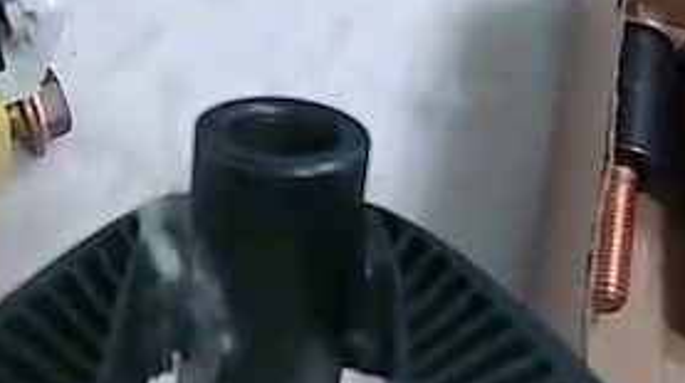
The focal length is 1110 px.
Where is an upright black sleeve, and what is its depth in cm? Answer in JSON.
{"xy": [275, 277], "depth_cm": 11.9}
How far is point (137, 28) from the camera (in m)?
0.266
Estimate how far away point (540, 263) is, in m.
0.229
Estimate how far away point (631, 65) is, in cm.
25.5
